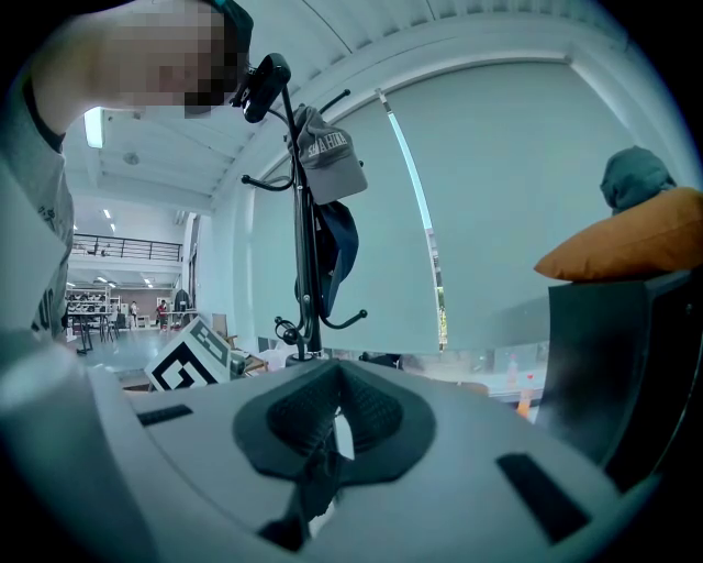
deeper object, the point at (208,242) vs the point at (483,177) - The point at (208,242).
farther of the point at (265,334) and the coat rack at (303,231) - The point at (265,334).
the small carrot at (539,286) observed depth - Can't see any small carrot.
